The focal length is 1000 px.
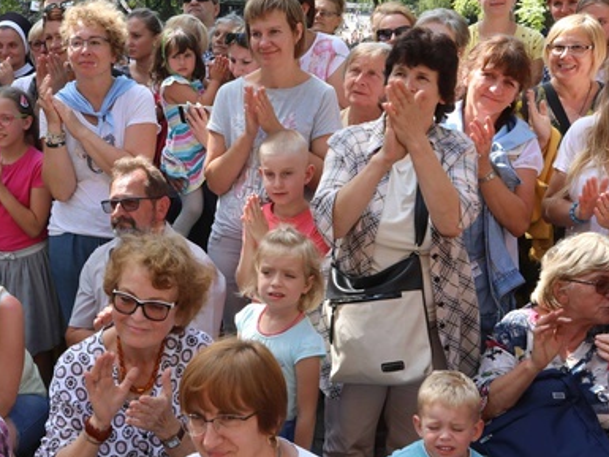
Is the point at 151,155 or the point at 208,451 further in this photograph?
the point at 151,155

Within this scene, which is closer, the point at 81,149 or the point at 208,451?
the point at 208,451

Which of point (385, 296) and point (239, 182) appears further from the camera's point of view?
point (239, 182)

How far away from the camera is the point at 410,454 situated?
3323mm

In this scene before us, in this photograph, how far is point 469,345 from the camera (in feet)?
12.7

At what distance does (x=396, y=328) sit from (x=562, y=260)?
2.07ft

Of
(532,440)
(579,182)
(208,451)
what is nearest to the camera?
(208,451)

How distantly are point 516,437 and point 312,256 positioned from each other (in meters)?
0.96

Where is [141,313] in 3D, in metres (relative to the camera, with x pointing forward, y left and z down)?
(3.23, 0.53, 0.28)

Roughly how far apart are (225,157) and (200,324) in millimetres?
847

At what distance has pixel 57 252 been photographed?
4847mm

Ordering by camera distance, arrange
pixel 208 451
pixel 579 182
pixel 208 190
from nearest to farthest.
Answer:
pixel 208 451, pixel 579 182, pixel 208 190

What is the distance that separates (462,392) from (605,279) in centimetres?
70

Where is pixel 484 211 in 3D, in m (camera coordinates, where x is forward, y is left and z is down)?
(4.19, -0.74, -0.07)

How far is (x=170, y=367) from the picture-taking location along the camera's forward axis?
10.9 feet

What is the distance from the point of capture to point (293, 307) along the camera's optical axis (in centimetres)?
377

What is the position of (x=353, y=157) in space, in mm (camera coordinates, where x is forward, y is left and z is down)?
(3867, -188, -274)

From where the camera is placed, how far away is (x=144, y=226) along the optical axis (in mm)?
4110

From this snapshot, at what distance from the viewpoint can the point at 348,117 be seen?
4.89m

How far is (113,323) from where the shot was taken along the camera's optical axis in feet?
11.1

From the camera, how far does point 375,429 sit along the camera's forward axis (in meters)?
3.90

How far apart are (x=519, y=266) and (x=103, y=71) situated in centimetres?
226

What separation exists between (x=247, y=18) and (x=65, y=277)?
60.5 inches
